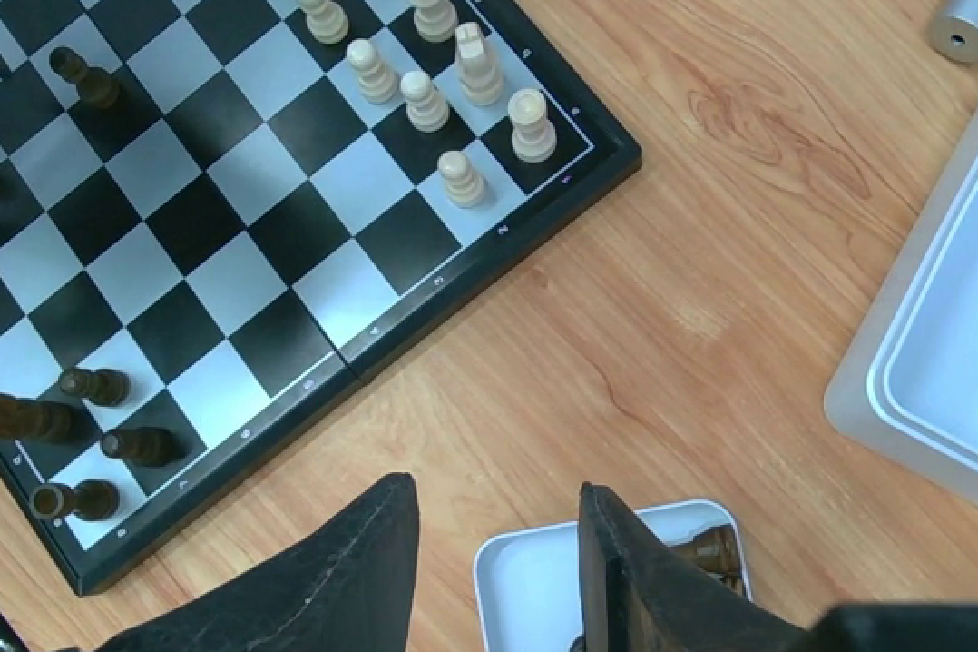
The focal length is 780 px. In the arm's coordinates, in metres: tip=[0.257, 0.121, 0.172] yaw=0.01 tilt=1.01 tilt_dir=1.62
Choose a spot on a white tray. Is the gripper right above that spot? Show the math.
White tray: pixel (525, 562)
Spot straight below the gripper: (543, 503)
Offset right in the picture: about -0.007 m
Offset up in the picture: about -0.023 m
Picture right, in the arm's axes = (cos(yaw), sin(yaw)) = (cos(0.01), sin(0.01)) = (1.000, 0.010)
Picture up, in the arm's axes = (-sin(yaw), cos(yaw)) = (-0.010, 1.000)
Move = offset right * picture right + offset up * picture up = -0.007 * (1.000, 0.010) + (-0.023) * (-0.010, 1.000) = (-0.007, -0.023) m
New position = tip + move = (0.257, 0.121) + (-0.007, -0.023) = (0.250, 0.098) m
Length of the move = sqrt((-0.007)^2 + (-0.023)^2) = 0.024 m
Lined up (within 0.02 m)? 0.024 >= 0.02, so no
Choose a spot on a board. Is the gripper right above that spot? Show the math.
Board: pixel (204, 238)
Spot straight below the gripper: (543, 503)
Offset right in the picture: about -0.137 m
Offset up in the picture: about 0.106 m
Picture right, in the arm's axes = (cos(yaw), sin(yaw)) = (cos(0.01), sin(0.01)) = (1.000, 0.010)
Picture up, in the arm's axes = (-sin(yaw), cos(yaw)) = (-0.010, 1.000)
Move = offset right * picture right + offset up * picture up = -0.137 * (1.000, 0.010) + 0.106 * (-0.010, 1.000) = (-0.138, 0.105) m
New position = tip + move = (0.257, 0.121) + (-0.138, 0.105) = (0.119, 0.226) m
Length of the move = sqrt((-0.138)^2 + 0.105^2) = 0.173 m
Lined up (within 0.02 m)? 0.173 >= 0.02, so no
